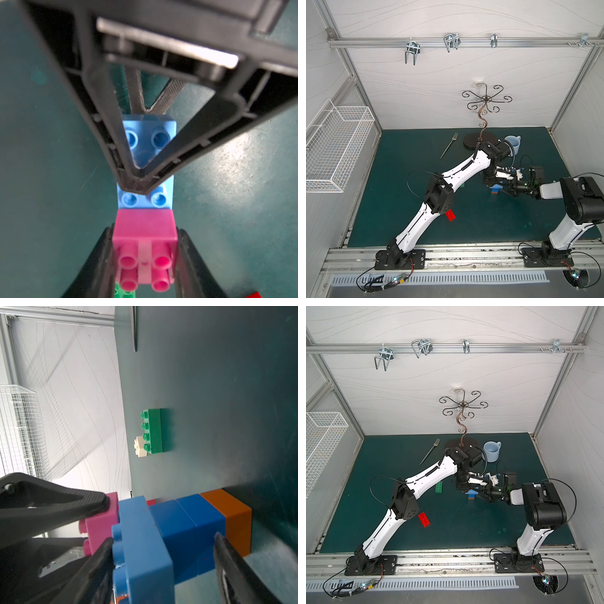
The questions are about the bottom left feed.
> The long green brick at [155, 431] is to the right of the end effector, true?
No
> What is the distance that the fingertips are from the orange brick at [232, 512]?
0.046 m
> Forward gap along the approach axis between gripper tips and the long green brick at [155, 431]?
0.177 m
